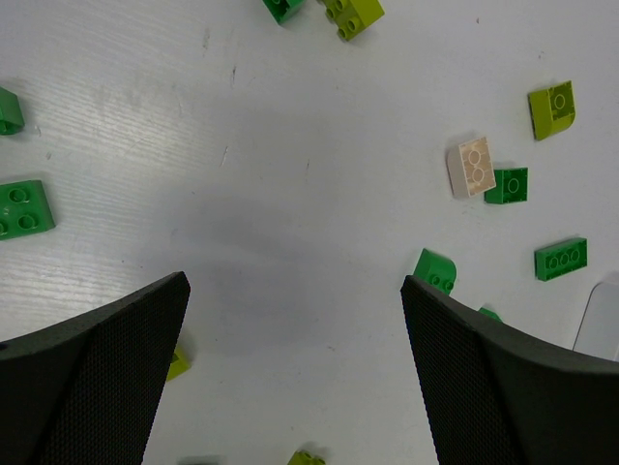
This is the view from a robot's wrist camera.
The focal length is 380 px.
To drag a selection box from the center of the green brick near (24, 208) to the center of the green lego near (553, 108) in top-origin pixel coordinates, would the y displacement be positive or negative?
negative

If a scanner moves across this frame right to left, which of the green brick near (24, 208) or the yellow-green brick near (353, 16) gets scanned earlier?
the yellow-green brick

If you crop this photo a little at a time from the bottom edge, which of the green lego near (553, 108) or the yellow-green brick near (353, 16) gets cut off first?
the green lego

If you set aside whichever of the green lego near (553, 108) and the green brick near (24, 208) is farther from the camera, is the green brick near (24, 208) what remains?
yes

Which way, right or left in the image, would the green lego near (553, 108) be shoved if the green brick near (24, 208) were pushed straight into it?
right

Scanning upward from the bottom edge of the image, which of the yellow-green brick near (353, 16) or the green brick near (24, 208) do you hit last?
the yellow-green brick

